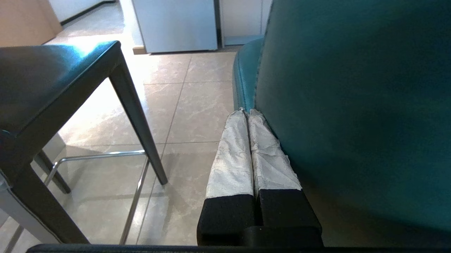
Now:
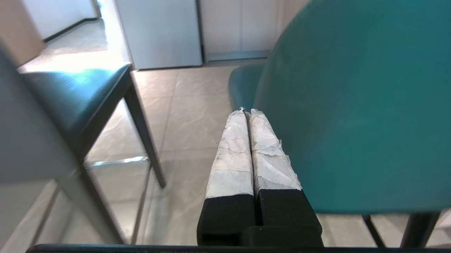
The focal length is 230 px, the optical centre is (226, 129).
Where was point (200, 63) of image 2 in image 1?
[216, 47]
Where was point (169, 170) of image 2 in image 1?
[172, 165]
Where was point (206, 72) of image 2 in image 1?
[222, 57]
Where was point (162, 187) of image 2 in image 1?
[162, 184]
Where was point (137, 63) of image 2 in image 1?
[148, 46]
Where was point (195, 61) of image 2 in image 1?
[210, 45]
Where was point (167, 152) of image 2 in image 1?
[172, 144]
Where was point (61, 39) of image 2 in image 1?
[79, 21]
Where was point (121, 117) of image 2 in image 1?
hidden
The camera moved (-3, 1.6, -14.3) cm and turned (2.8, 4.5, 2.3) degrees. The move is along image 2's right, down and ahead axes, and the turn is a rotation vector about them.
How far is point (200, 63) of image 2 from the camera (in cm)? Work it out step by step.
In image 1: (216, 47)
Lens distortion: small
Without the rotation = (216, 47) rotated by (-2.8, -4.5, -2.3) degrees = (195, 60)
Shift in x = 195 - 200 = -5 px, too small to triangulate
Estimated depth ≈ 216.1 cm
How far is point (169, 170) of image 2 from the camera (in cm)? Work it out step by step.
In image 1: (172, 165)
Lens distortion: small
Without the rotation = (172, 165) rotated by (-2.8, -4.5, -2.3) degrees = (154, 180)
Shift in x = 154 - 169 = -15 px
Pixels from centre = 154 - 226 = -72 px
Depth = (focal length × move right - pixels from centre × move ahead) / shift = (230 × (-3) - (-72) × (-14.3)) / (-15) = (-690 - 1029.6) / (-15) = -1719.6 / (-15) = 114.6 cm
